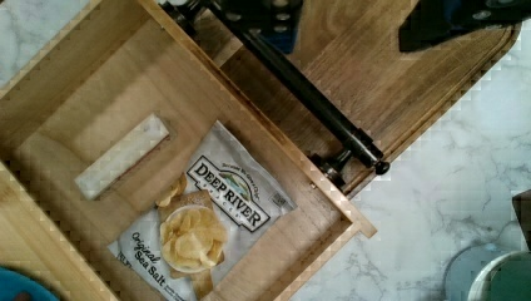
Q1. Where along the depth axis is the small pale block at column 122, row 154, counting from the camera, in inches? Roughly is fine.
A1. 17 inches, roughly.

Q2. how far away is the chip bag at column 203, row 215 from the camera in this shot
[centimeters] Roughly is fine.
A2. That's 41 centimeters.

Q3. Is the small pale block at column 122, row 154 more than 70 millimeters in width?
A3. no

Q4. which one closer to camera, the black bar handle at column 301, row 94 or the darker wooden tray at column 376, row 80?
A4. The black bar handle is closest.

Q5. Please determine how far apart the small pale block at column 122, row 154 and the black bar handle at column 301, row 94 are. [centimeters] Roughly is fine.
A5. Close to 20 centimeters.

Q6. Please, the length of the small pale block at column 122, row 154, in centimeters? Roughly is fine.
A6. I'd put the small pale block at column 122, row 154 at 12 centimeters.

